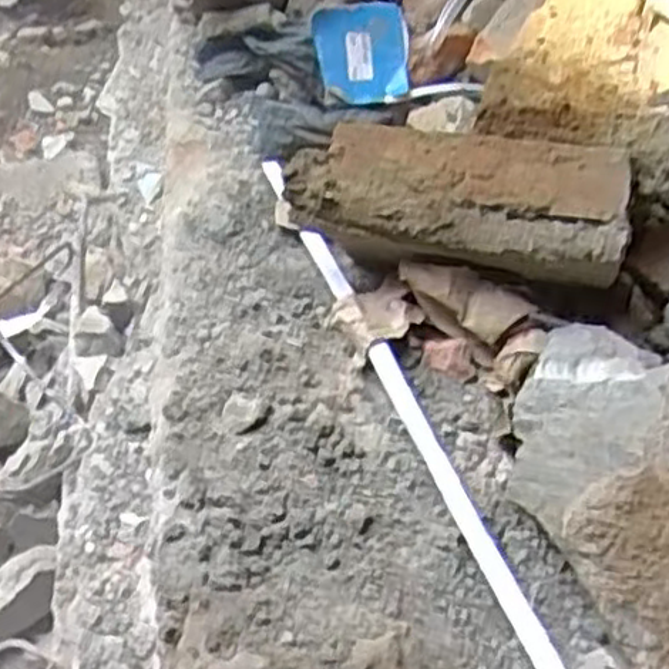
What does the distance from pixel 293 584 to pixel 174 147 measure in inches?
16.39

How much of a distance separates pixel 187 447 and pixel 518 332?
220mm

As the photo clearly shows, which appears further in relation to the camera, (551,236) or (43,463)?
(43,463)

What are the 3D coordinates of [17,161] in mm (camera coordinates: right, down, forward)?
(-609, -332, 1699)

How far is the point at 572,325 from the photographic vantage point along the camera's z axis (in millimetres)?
595

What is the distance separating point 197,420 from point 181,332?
0.248 feet

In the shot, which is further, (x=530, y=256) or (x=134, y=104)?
(x=134, y=104)

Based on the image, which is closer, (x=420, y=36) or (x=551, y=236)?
(x=551, y=236)

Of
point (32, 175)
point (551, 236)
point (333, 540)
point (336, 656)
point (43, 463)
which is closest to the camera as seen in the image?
point (336, 656)

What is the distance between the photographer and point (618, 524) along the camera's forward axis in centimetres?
50.1

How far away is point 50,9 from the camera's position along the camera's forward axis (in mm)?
2284

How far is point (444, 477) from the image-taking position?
1.799 ft

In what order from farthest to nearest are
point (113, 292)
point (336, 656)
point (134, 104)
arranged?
point (134, 104) → point (113, 292) → point (336, 656)

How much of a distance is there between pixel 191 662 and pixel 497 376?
0.254m

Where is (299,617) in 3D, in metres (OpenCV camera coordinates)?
(-0.018, 0.139, 0.467)

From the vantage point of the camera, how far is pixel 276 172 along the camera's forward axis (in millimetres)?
724

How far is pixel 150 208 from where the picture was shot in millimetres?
1067

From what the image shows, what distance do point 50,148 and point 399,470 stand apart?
143.1 cm

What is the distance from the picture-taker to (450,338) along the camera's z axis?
613 millimetres

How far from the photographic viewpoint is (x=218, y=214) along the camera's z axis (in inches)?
27.59

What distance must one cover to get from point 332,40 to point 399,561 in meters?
0.465

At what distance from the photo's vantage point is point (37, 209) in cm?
160.7

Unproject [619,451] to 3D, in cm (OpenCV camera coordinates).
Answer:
(15.3, 6.2, 51.5)
